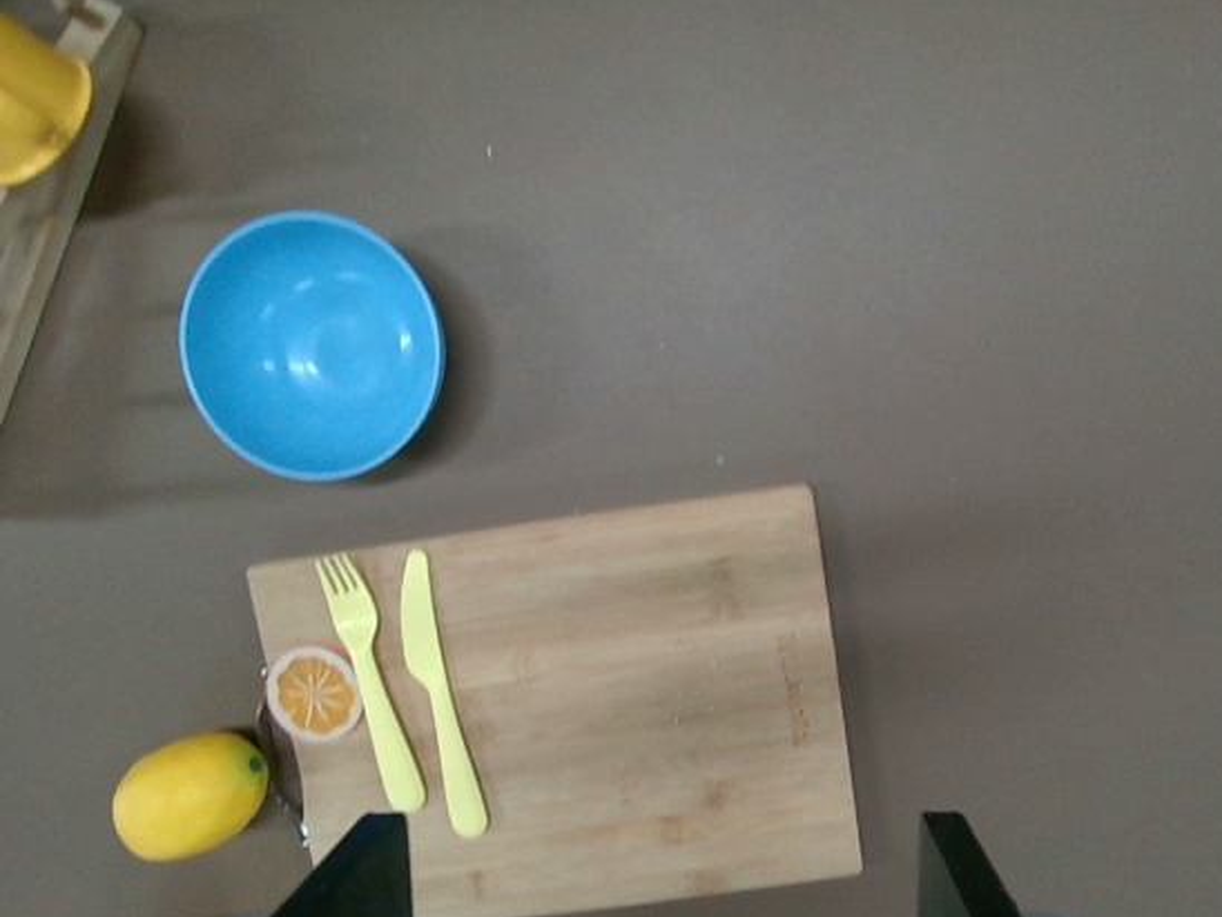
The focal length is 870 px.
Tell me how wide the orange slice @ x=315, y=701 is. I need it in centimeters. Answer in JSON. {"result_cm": 5.4}
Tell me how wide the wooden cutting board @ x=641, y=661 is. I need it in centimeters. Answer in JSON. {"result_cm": 25.3}
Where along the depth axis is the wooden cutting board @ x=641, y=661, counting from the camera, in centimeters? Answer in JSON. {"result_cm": 50.2}
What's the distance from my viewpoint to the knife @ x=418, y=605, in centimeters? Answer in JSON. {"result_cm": 49.8}
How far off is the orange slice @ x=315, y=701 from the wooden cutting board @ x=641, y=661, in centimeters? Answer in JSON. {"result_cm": 19.3}
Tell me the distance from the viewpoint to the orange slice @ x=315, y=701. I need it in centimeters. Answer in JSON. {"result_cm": 50.4}
